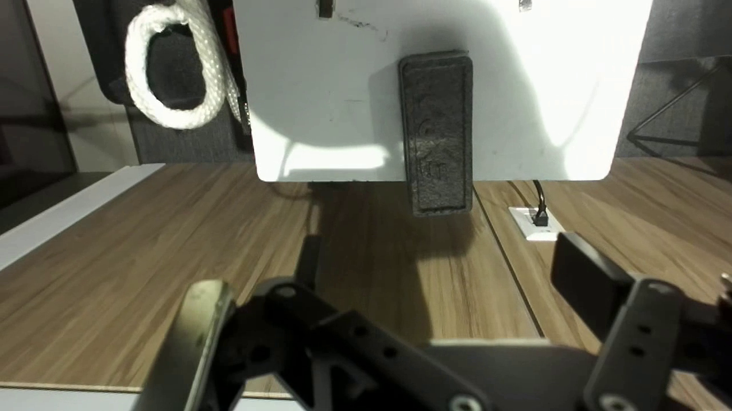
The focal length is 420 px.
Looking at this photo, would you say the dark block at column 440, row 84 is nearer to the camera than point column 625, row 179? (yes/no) Yes
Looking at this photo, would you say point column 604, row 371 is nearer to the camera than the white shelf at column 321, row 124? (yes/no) Yes
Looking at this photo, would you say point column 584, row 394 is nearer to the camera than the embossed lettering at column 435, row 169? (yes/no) Yes
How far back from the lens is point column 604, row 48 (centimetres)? 30.7 cm
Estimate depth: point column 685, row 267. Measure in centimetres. 70.7 cm
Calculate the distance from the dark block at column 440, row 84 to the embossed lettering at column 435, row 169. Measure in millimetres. 69 mm
